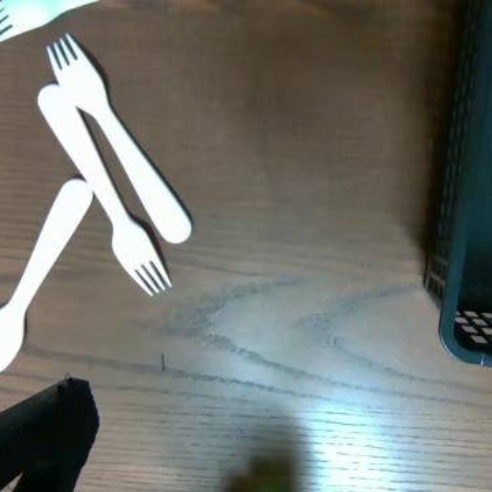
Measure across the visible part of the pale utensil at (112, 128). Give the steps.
True size ≈ 16.0 cm
Edge pixels: (55, 42), (185, 238)
Apparent size = sqrt((185 - 55)^2 + (238 - 42)^2) = 235 px
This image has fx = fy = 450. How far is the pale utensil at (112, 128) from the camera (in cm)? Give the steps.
Depth = focal length * true size / apparent size = 450 * 16.0 / 235 = 30.6 cm
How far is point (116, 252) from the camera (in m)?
0.315
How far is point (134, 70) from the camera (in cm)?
30.3
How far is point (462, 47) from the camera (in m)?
0.288
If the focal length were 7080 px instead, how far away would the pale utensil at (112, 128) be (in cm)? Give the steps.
Depth = focal length * true size / apparent size = 7080 * 16.0 / 235 = 482.0 cm
